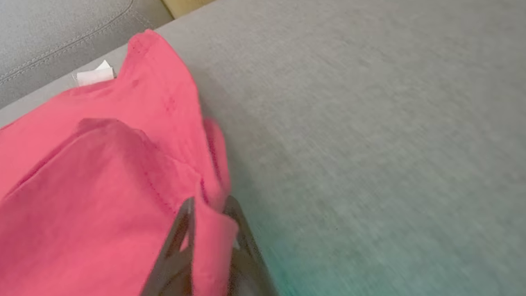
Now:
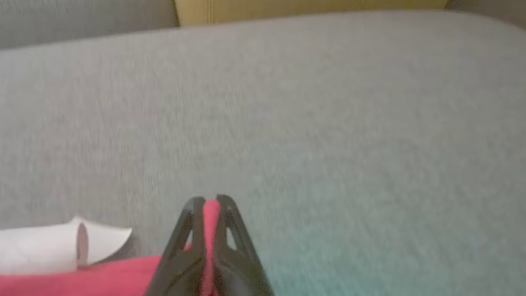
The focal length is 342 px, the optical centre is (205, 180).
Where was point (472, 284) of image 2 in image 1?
[413, 66]
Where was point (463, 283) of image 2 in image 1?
[405, 68]
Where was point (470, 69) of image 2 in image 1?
out of view
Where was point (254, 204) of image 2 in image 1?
[249, 79]
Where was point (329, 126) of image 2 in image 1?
[293, 22]
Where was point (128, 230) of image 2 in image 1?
hidden
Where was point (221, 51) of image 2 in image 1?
[207, 13]
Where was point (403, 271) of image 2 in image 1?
[359, 76]
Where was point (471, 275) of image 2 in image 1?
[411, 62]
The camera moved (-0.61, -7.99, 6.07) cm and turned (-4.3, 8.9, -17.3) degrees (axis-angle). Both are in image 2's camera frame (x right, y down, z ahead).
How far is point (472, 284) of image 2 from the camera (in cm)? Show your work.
Match in image 1: (413, 66)
Lens distortion: too large to triangulate
Depth ≈ 12.4 cm
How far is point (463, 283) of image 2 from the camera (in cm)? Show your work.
Match in image 1: (405, 68)
Lens distortion: too large to triangulate
Depth ≈ 12.4 cm
